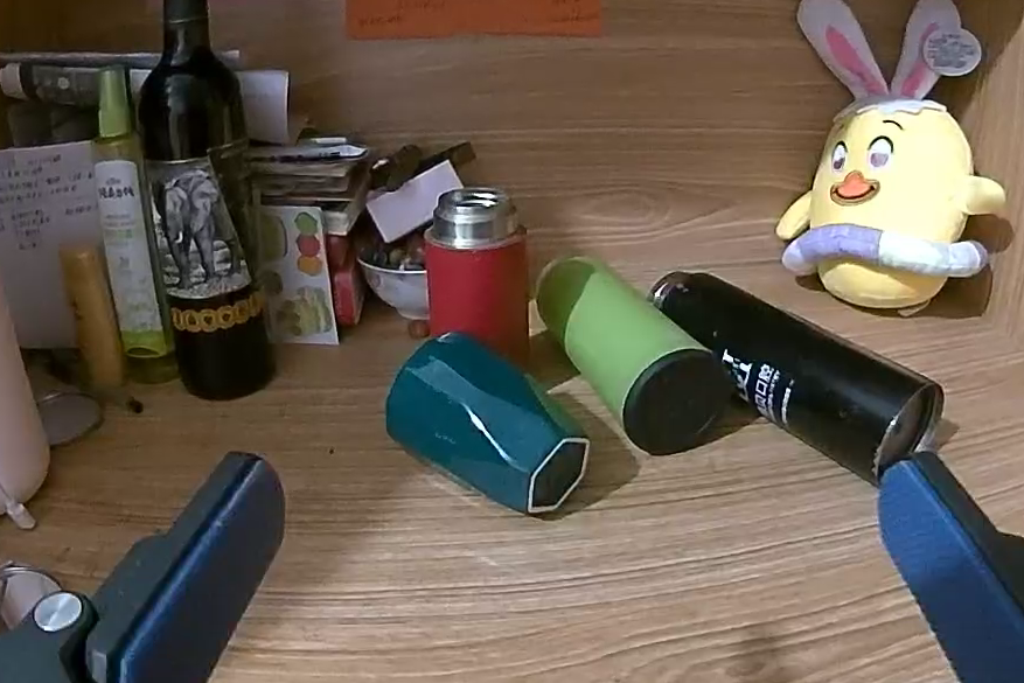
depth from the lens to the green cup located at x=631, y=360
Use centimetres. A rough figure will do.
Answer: 39cm
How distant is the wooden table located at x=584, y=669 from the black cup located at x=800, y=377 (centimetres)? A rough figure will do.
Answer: 20cm
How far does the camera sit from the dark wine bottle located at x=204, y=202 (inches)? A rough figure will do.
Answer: 15in
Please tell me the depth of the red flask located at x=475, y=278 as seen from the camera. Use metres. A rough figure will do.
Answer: 0.41m
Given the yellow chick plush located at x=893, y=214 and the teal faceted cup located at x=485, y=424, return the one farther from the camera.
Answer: the yellow chick plush
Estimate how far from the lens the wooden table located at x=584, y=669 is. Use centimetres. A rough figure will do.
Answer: 25cm
